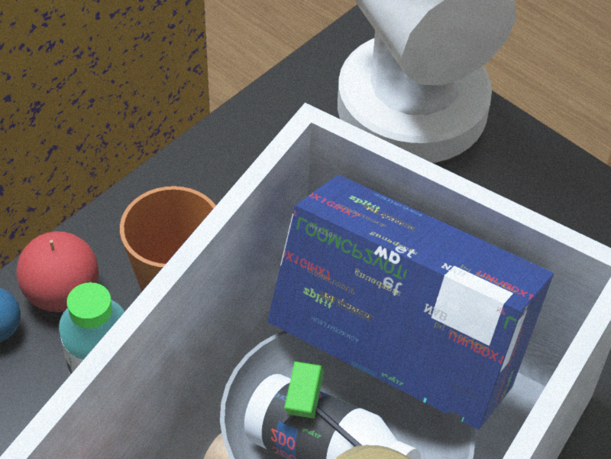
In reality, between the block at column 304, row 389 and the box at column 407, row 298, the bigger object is the box.
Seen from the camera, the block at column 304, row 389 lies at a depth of 849mm.
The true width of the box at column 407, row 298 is 114mm.
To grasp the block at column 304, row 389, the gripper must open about 20mm.
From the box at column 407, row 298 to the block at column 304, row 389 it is 90mm.
